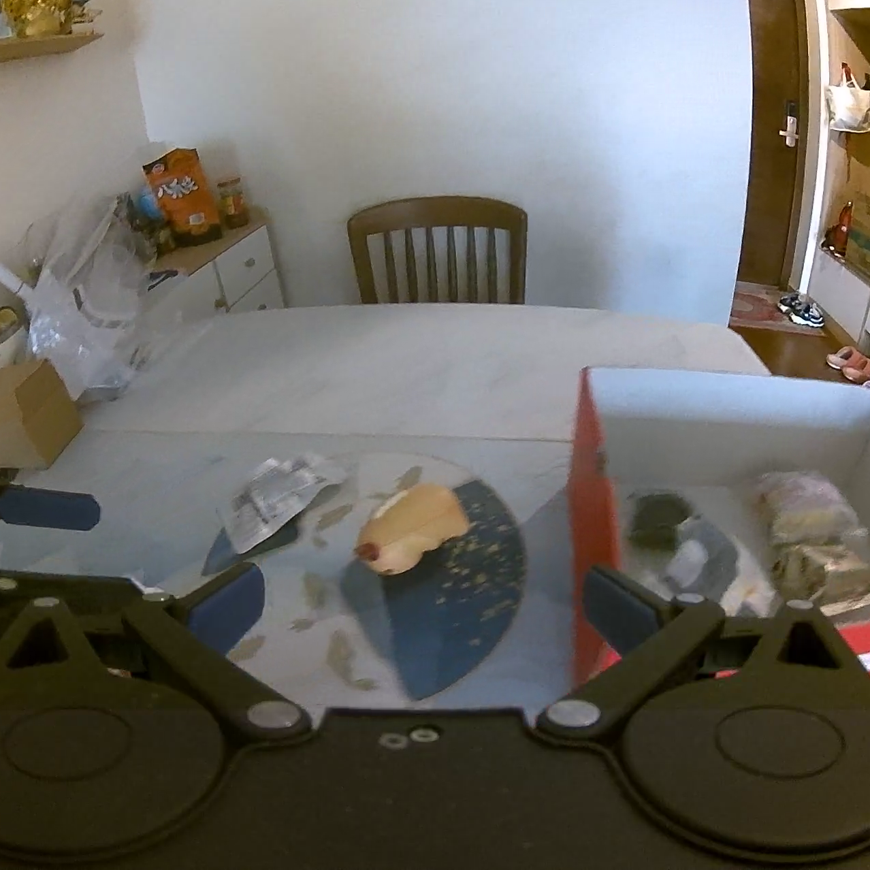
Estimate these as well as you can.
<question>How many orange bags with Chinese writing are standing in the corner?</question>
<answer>There is one orange bag.</answer>
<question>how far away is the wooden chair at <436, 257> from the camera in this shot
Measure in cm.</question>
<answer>128.8 cm.</answer>
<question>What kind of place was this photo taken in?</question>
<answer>It looks like a room in a home, with a table against a plain pale wall.</answer>
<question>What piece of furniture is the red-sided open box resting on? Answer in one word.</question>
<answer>Table</answer>
